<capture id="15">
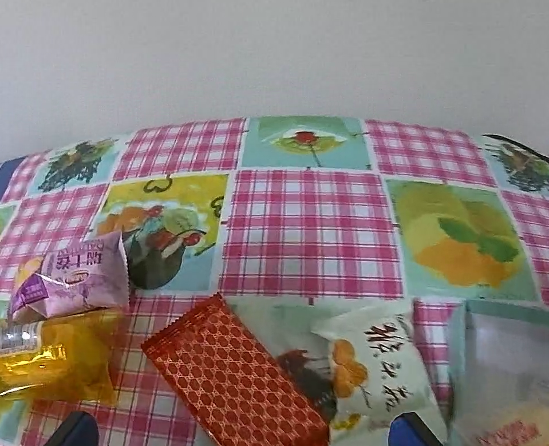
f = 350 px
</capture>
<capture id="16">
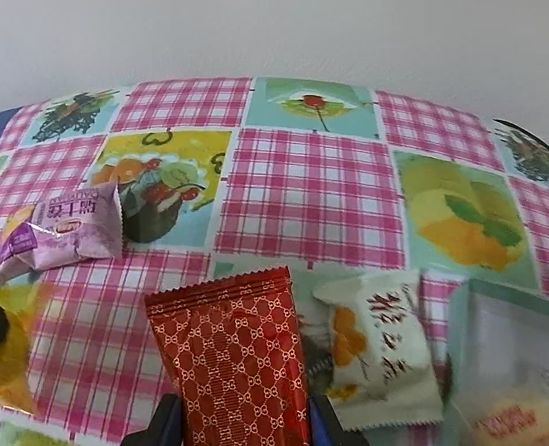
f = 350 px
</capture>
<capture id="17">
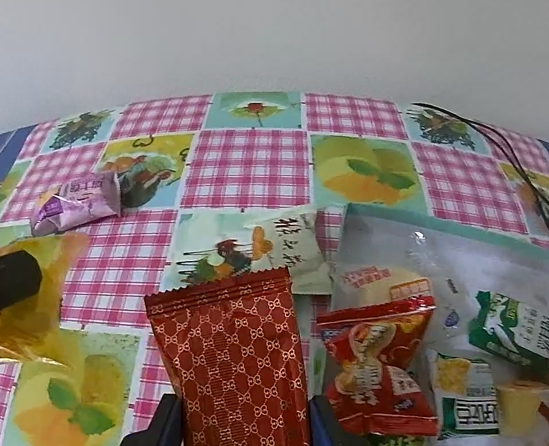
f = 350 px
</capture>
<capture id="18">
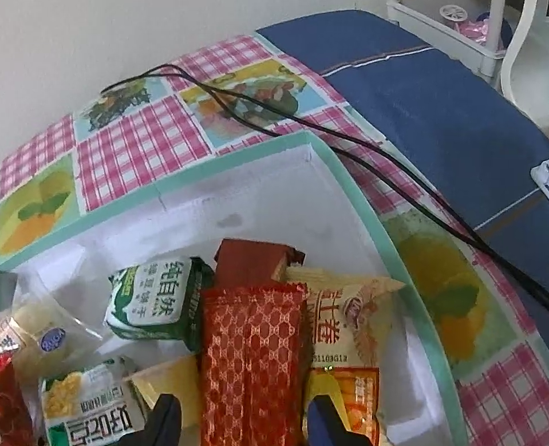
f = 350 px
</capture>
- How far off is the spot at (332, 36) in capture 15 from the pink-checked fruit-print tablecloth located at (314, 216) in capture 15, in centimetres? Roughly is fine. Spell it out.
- Nineteen centimetres
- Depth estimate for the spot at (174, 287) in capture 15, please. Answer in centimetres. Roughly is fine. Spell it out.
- Twenty-three centimetres
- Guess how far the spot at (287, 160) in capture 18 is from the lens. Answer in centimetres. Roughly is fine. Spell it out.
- Twenty-six centimetres
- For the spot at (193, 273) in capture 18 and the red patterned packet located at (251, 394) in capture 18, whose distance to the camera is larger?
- The spot at (193, 273) in capture 18
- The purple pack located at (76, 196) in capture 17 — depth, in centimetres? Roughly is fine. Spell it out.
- Thirty centimetres
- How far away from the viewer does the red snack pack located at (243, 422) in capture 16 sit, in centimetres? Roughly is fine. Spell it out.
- Ten centimetres
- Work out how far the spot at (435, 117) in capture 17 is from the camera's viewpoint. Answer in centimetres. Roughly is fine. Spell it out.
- Forty-three centimetres
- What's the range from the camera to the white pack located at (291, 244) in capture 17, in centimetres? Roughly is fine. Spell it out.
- Twenty-eight centimetres
